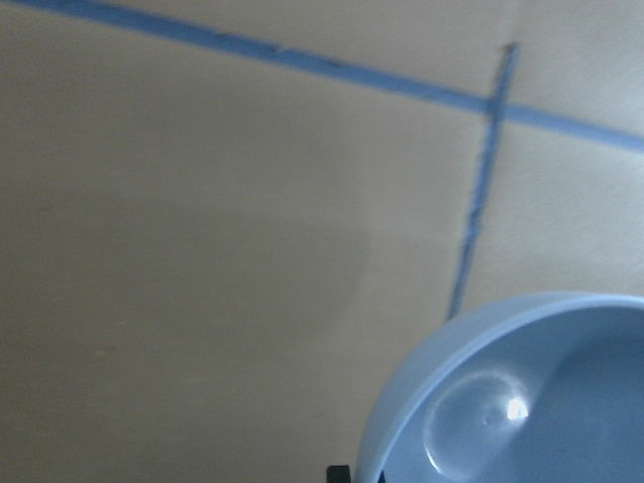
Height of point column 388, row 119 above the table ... 0.0 inches
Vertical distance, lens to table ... 9.8 inches
